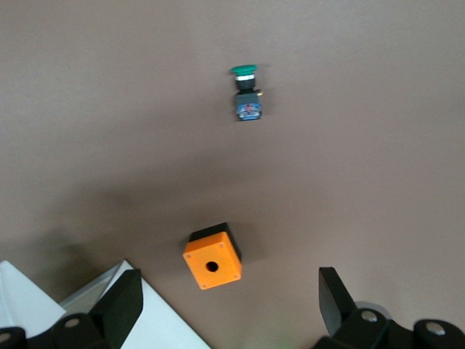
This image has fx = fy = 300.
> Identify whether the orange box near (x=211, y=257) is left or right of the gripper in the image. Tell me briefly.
Hmm, left.
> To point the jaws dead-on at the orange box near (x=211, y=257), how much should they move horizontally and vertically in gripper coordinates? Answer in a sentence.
Shift 5 cm left and 13 cm down.
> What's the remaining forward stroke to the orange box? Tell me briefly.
Approx. 31 cm.
